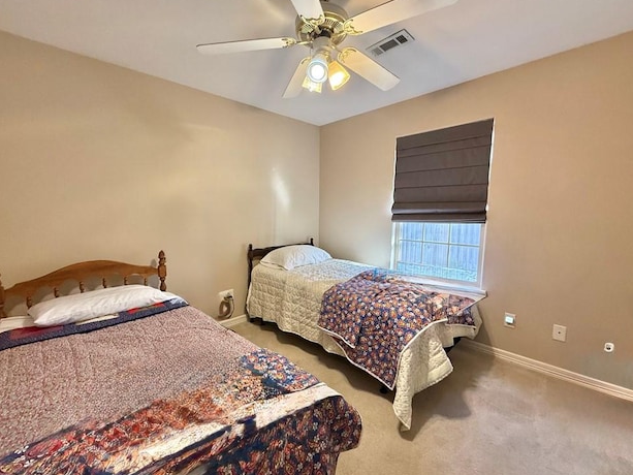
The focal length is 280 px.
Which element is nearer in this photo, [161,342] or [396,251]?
[161,342]

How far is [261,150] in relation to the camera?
10.8 feet

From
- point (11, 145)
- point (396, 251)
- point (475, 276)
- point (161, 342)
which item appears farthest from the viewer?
point (396, 251)

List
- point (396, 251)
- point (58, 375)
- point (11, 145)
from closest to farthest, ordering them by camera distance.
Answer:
1. point (58, 375)
2. point (11, 145)
3. point (396, 251)

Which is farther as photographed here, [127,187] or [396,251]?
[396,251]

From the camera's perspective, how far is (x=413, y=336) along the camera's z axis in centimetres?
177

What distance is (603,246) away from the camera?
208 centimetres

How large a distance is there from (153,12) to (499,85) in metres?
2.67

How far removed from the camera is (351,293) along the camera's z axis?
2225 millimetres

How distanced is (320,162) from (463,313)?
2654 millimetres

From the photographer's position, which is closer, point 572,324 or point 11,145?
point 11,145

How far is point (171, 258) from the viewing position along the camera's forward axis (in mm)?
2664

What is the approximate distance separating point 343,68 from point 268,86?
1.13 metres

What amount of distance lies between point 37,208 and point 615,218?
4.10m

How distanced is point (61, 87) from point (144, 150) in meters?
0.63

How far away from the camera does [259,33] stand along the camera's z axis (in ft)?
6.22

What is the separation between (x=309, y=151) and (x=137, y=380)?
3261 mm

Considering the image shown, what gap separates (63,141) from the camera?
6.74 feet

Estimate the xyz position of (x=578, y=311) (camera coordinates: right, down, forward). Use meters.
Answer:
(2.02, 0.57, 2.20)

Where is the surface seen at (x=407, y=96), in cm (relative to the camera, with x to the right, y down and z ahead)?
(94, -146, 296)

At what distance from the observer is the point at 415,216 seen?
3.03 meters

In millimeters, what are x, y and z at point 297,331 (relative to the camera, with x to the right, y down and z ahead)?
(-175, 884, 2620)

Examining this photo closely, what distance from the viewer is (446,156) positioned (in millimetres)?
2803
